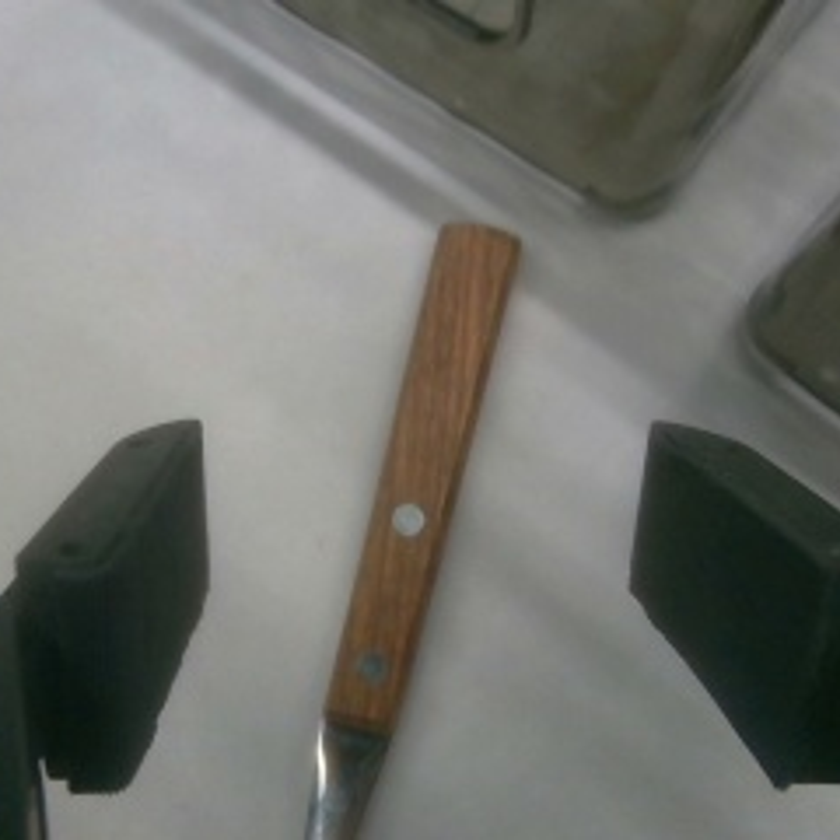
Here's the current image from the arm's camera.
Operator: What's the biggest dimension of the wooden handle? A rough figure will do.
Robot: 4in
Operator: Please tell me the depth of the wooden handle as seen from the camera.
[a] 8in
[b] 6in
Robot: b
